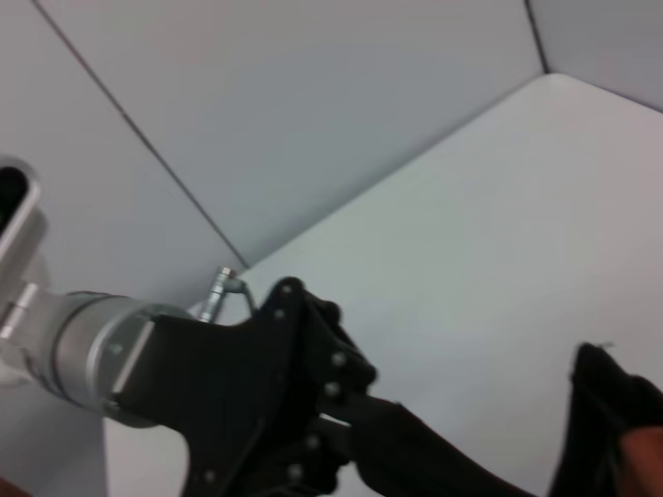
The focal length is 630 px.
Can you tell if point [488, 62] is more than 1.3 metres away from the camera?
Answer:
no
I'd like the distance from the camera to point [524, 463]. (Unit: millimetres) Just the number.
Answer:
410
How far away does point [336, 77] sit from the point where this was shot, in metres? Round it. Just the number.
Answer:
0.66
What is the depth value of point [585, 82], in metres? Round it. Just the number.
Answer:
0.69
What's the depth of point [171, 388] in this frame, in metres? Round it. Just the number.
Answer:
0.26
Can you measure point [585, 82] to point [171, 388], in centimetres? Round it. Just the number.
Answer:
60
